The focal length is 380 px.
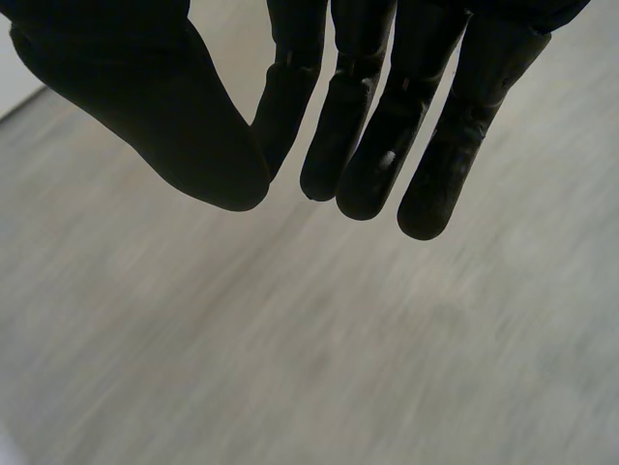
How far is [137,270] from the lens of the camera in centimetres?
63.0

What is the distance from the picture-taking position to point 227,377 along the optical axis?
0.559 m

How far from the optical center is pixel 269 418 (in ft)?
1.757

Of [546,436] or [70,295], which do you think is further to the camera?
[70,295]

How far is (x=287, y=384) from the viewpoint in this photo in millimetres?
547

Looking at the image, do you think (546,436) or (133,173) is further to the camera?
(133,173)

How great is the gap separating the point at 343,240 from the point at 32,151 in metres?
0.631

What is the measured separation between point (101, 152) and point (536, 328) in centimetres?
78.6

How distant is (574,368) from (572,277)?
0.126m

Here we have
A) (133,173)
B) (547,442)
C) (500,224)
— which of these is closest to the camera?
(547,442)

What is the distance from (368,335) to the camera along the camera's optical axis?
0.554m

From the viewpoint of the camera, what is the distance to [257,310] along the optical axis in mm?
585

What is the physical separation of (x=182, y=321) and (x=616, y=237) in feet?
2.192

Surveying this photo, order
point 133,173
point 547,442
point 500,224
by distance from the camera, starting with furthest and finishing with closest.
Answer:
point 133,173 → point 500,224 → point 547,442

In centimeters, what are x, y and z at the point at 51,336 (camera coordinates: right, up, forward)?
(-41.3, -17.4, 61.2)

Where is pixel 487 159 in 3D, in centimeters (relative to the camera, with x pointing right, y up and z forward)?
(29.7, 11.4, 61.9)

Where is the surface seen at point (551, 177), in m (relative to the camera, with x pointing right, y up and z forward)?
(0.389, 0.082, 0.598)

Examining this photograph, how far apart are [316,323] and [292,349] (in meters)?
0.052

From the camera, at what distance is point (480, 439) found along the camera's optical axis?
0.496 m

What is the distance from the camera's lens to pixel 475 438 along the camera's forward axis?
0.497m

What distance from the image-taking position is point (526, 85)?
25.83 inches

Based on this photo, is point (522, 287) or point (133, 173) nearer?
point (522, 287)

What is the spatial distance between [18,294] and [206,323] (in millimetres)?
341
